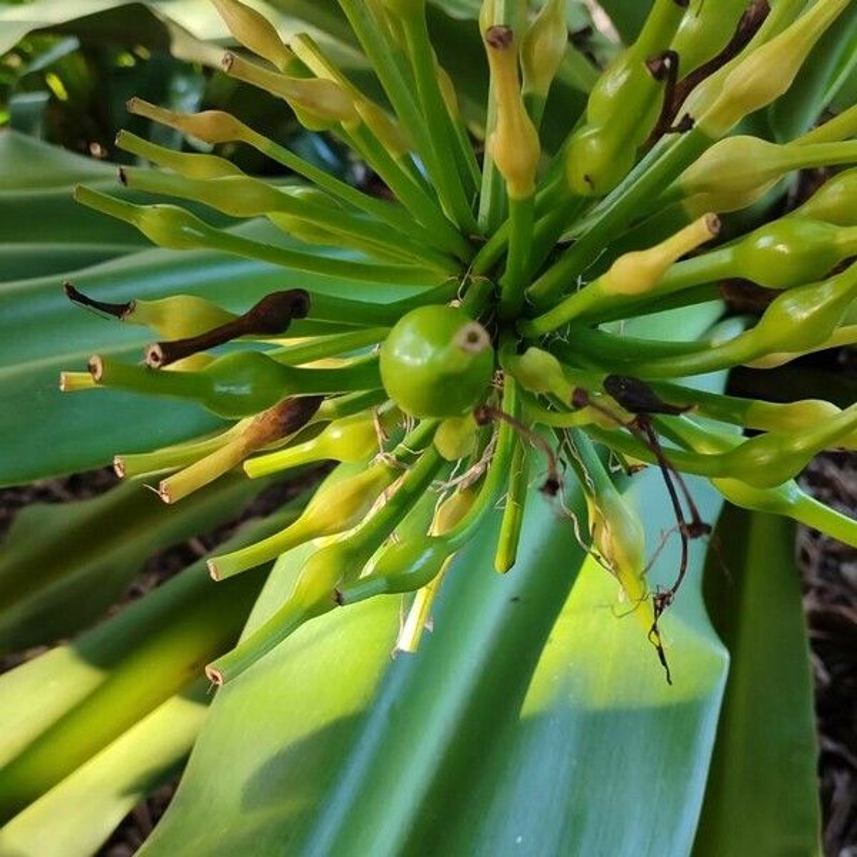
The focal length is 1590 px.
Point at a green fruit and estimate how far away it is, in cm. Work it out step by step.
Position in the image: (437, 362)
Edge pixels: (389, 393), (486, 332)
Apparent size = sqrt((486 - 389)^2 + (393 - 332)^2) = 115 px
Real size: about 3.4 cm
Distance = focal length * real size / apparent size = 1590 * 3.4 / 115 = 47.0 cm
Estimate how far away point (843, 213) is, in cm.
53.7
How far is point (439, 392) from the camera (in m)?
0.471
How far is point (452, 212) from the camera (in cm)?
61.7
